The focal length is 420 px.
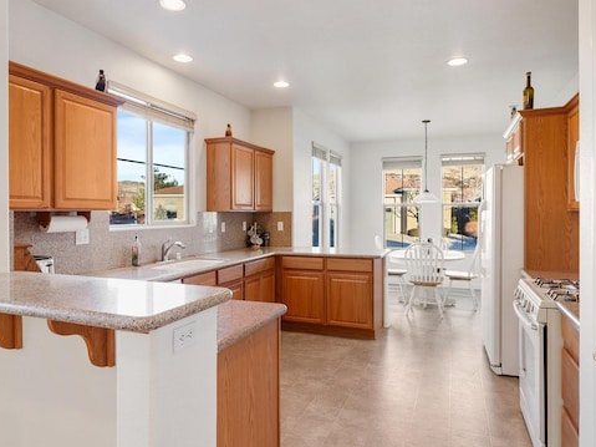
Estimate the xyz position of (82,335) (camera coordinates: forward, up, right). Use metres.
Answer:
(1.09, -0.29, -0.56)

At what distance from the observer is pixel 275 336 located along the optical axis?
185 cm

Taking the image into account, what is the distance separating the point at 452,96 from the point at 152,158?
3.46 metres

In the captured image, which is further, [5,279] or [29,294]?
[5,279]

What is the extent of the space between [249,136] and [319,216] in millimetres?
1816

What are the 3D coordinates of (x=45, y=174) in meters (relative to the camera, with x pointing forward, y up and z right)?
(2.23, 0.26, -1.36)

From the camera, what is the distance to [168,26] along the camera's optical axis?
3.01 metres

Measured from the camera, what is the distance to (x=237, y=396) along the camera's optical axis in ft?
5.09

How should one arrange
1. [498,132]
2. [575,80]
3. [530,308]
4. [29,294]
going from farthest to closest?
1. [498,132]
2. [575,80]
3. [530,308]
4. [29,294]

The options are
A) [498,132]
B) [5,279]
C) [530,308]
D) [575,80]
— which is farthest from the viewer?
[498,132]

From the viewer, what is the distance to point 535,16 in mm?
2930

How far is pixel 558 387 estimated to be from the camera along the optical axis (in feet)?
7.12

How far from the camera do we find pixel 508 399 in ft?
10.0

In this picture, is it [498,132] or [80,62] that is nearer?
[80,62]

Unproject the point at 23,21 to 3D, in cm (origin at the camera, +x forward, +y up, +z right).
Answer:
(255, 125, -171)

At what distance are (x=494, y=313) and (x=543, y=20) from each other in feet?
7.24

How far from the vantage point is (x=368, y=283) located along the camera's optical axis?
14.5 feet

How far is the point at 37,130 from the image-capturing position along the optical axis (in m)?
2.19

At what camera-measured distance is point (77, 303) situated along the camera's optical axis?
102 centimetres

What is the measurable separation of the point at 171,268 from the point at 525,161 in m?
2.90

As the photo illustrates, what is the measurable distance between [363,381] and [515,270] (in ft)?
4.81

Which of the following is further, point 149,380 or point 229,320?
point 229,320

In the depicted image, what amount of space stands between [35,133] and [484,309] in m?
3.83
